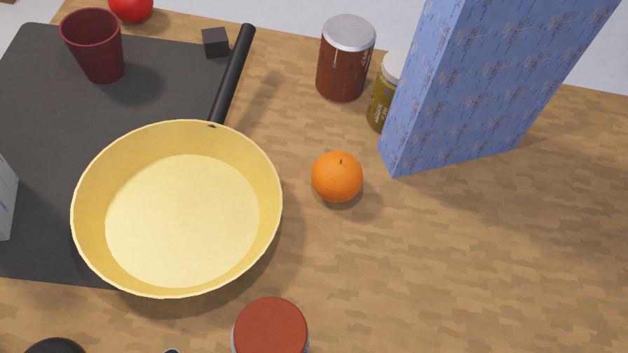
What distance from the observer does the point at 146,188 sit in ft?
2.087

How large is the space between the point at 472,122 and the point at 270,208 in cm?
27.3

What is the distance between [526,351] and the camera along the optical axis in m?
0.573

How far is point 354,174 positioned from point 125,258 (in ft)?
0.945

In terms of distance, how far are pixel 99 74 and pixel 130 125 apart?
8.8 centimetres

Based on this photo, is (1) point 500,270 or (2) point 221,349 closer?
(2) point 221,349

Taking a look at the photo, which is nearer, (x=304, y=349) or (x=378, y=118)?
(x=304, y=349)

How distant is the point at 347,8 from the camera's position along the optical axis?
91.41 inches

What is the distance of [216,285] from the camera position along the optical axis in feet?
1.757

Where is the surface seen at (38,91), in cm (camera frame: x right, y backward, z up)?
(-38.8, -70.9, 12.0)

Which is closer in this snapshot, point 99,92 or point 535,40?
point 535,40

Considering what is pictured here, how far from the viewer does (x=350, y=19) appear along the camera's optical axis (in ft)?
2.267

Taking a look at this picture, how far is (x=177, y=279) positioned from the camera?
0.575 meters

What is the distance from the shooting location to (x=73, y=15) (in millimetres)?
685

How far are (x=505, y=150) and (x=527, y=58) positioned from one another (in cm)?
20.6

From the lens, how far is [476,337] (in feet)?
1.892

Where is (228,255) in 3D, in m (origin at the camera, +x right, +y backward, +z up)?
(-0.102, -0.597, -0.094)
